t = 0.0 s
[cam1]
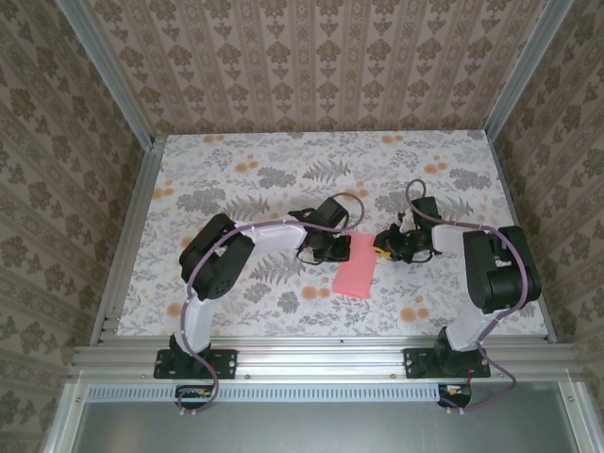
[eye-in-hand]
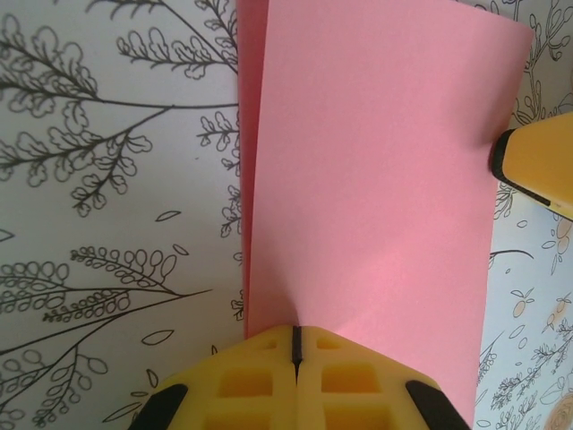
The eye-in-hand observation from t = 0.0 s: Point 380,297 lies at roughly 10.5 cm from the camera.
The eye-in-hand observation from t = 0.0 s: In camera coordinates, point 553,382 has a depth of 19.2 cm.
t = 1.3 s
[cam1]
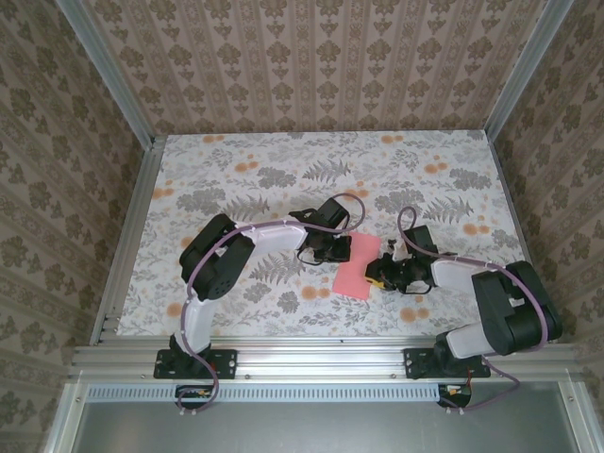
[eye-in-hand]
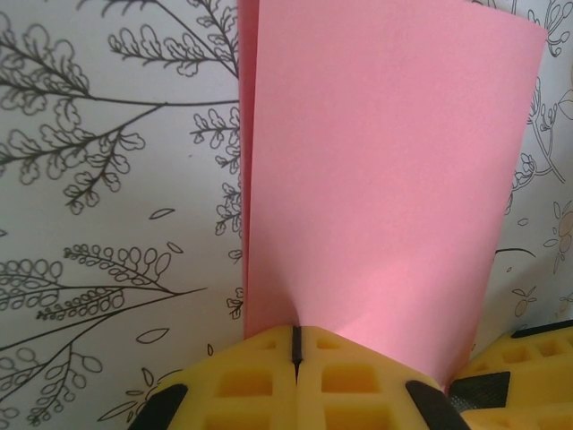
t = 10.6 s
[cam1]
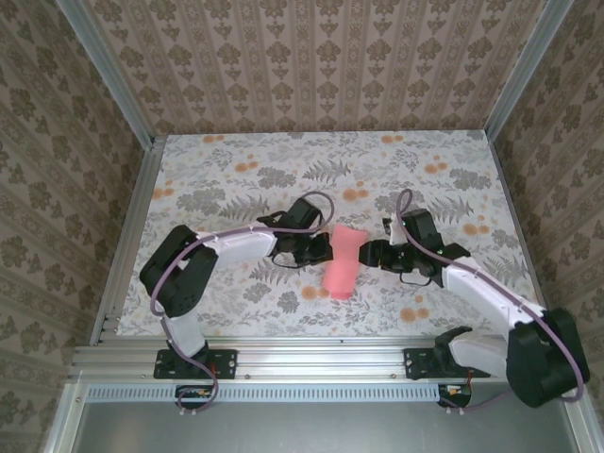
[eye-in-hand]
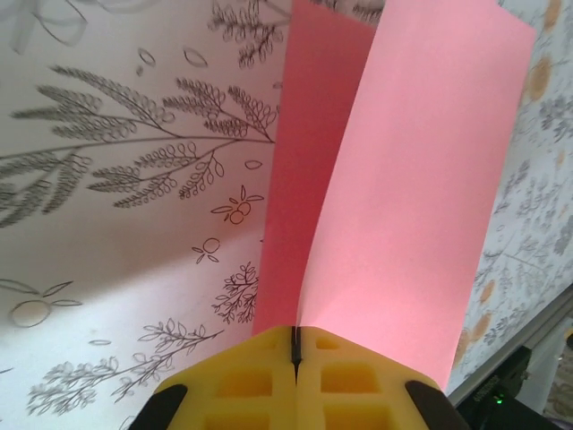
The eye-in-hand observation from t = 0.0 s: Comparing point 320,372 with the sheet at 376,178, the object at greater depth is the sheet at 376,178.
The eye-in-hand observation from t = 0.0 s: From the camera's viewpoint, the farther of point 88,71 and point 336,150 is point 336,150.
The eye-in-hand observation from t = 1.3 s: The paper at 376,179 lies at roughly 9.3 cm from the camera.
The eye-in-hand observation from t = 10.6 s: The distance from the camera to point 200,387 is 6.3 cm.
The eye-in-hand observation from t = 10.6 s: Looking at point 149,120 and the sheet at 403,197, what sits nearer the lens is point 149,120.
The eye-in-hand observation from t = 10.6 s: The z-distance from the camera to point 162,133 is 9.8 cm.
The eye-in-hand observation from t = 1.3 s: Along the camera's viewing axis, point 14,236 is 6.0 cm out.
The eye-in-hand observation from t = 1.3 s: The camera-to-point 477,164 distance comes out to 11.1 cm.
